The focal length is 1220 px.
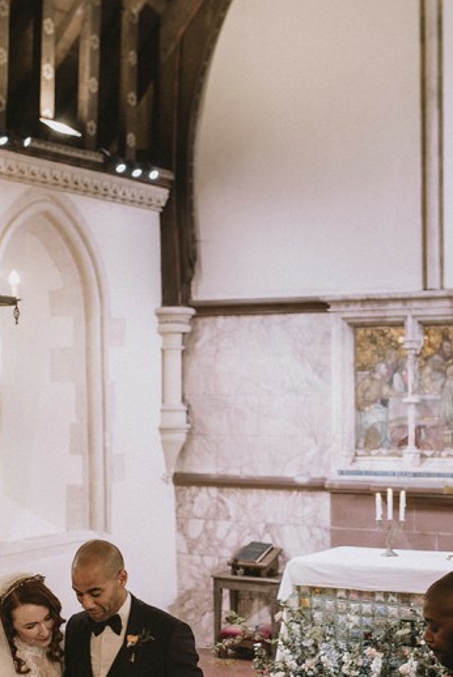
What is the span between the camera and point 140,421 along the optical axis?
32.3 ft

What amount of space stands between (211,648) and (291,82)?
458 centimetres

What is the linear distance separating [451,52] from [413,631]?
15.2 feet

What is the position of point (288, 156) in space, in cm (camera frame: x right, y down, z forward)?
(50, -145, 989)

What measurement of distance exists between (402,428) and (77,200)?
3025 mm

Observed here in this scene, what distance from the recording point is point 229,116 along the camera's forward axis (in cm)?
1008

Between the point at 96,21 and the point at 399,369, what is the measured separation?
11.3ft

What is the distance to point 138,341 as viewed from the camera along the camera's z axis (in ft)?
32.3

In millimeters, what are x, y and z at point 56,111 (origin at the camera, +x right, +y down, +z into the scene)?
(-1253, -1670, 9255)

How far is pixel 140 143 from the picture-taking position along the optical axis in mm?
10033

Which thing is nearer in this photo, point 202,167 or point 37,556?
point 37,556

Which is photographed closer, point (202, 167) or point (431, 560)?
point (431, 560)

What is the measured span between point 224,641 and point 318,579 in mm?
1842

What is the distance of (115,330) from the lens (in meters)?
9.58

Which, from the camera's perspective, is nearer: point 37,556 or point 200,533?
point 37,556

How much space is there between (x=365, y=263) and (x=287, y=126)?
1.30m

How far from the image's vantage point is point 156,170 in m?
9.70

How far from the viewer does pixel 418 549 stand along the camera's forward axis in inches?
363

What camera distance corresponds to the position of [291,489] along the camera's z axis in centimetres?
976

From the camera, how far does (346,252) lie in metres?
9.64

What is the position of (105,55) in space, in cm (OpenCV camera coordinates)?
(-92, -215, 957)
